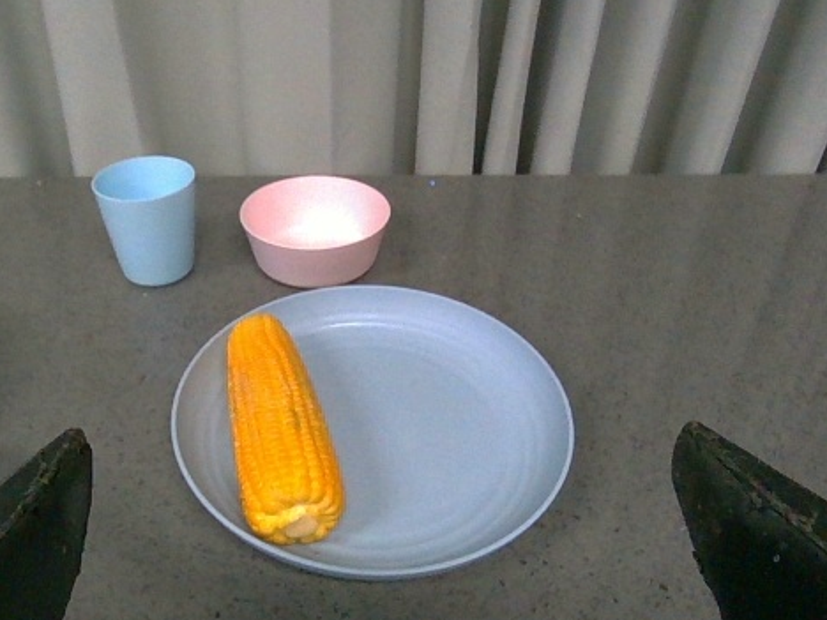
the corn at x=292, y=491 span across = 0.05 meters.
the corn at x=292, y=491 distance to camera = 0.33 meters.
